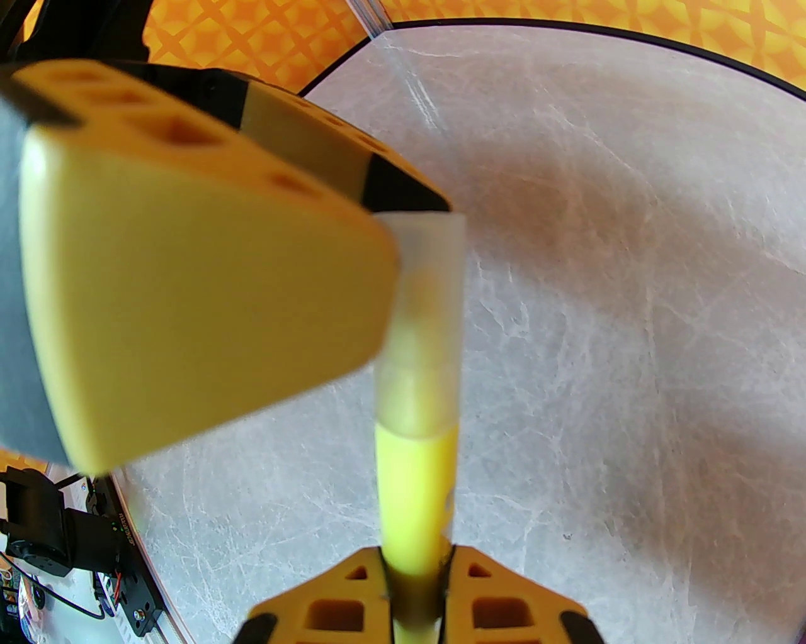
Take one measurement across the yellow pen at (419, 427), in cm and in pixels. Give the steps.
Actual size ~ 1.4 cm
Edge pixels: (376, 427), (458, 428)
Apparent size = sqrt((458 - 376)**2 + (428 - 427)**2) = 82 px
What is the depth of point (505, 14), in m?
0.41
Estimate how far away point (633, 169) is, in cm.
24.4
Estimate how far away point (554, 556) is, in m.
0.18
